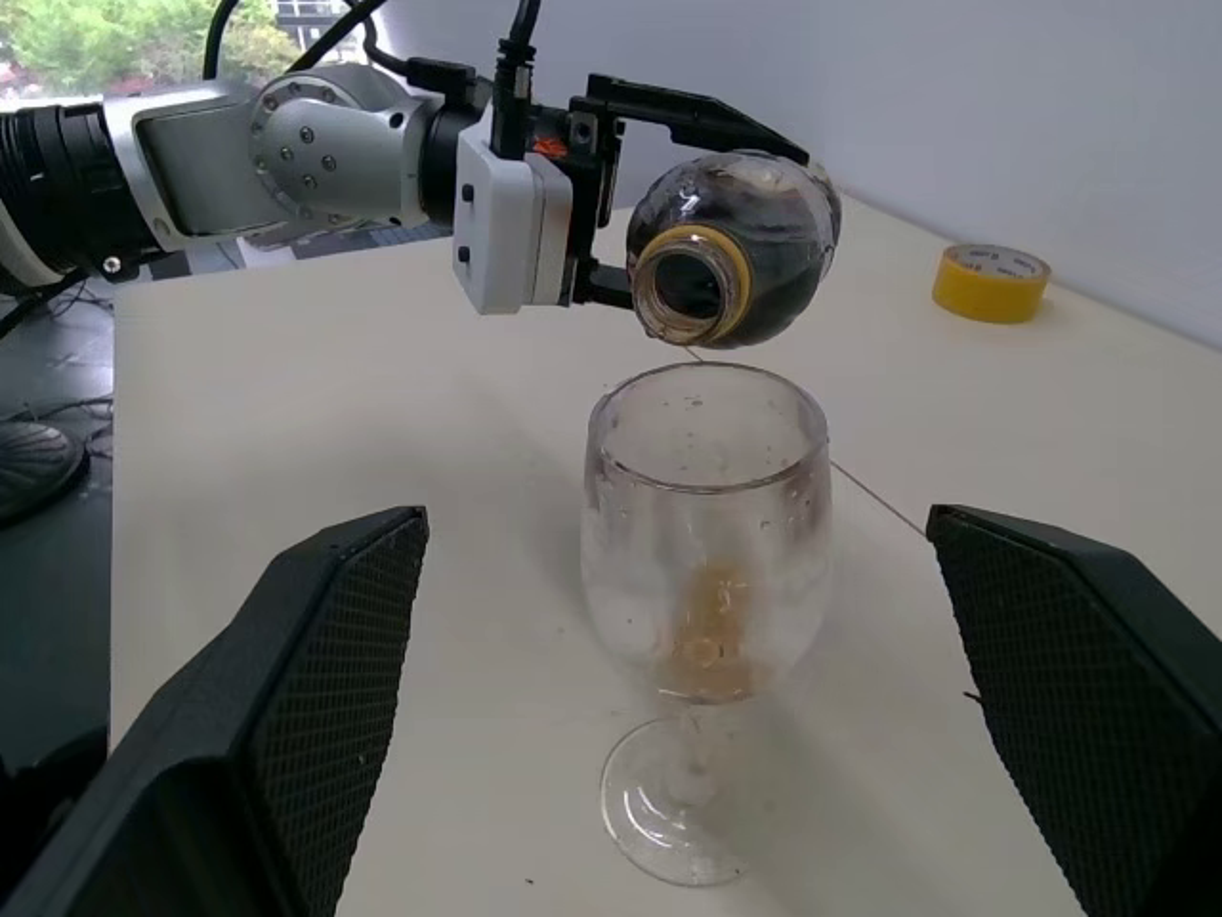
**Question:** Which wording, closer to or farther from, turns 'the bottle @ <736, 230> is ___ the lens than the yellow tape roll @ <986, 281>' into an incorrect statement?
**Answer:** farther from

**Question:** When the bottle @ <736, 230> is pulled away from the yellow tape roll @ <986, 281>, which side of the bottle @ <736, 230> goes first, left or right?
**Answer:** left

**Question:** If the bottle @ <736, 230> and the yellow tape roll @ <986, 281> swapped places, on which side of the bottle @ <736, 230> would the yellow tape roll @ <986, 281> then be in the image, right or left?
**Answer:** left

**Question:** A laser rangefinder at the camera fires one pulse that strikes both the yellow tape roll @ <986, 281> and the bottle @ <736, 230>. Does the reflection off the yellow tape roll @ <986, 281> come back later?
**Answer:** yes

